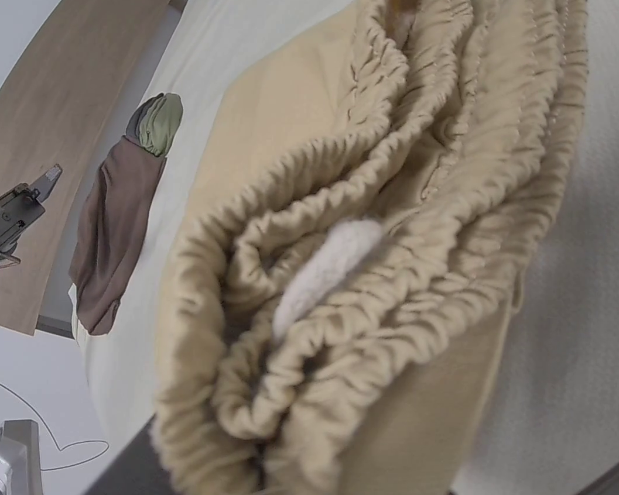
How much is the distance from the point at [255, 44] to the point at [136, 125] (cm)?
35.1 cm
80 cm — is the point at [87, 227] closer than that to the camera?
Yep
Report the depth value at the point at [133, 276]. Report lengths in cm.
39.8 cm
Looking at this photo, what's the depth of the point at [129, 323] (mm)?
352 mm
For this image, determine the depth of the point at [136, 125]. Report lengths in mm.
497 mm
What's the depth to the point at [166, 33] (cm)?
96.2 cm
